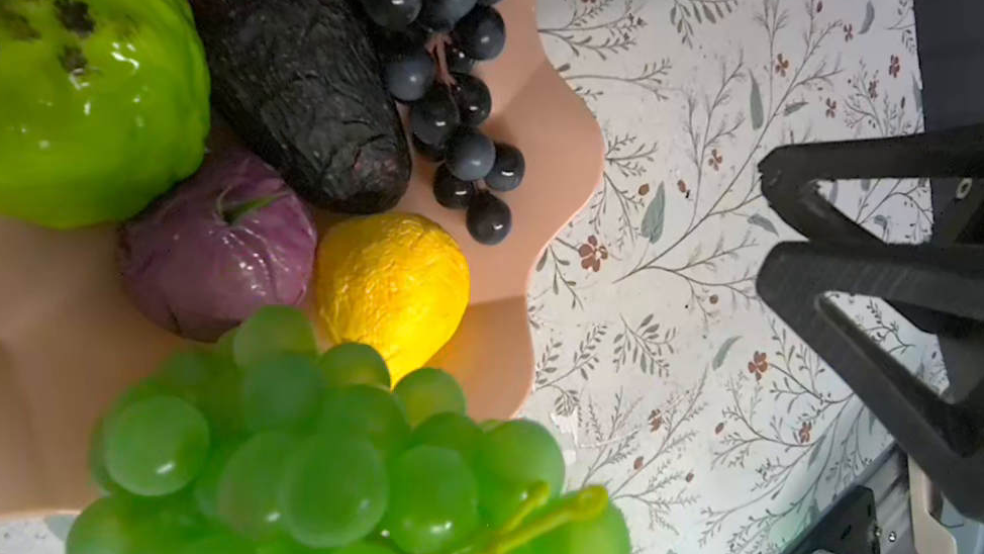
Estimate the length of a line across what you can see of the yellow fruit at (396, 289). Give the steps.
Physical span ≈ 5.3 cm
Edge pixels: (320, 243), (457, 326)
Span in the image = √((457 - 320)² + (326 - 243)²) = 160 px
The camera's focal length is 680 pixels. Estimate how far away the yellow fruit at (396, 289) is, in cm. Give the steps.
Depth = focal length · physical span / span in the image = 680 · 5.3 / 160 = 22.5 cm
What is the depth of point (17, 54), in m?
0.150
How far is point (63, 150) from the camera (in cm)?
16.1
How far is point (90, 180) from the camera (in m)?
0.171
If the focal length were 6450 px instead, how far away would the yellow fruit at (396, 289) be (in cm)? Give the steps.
Depth = focal length · physical span / span in the image = 6450 · 5.3 / 160 = 213.7 cm
